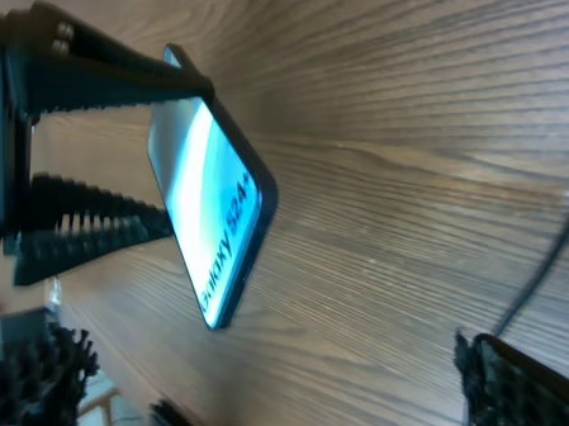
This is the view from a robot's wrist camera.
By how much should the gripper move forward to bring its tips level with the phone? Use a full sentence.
The forward distance from the fingertips along the gripper's pointing direction to the phone is 0.083 m.
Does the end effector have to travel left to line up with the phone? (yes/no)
Yes.
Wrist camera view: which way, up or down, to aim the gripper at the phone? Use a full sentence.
In the wrist camera frame, the gripper points at the phone by going up.
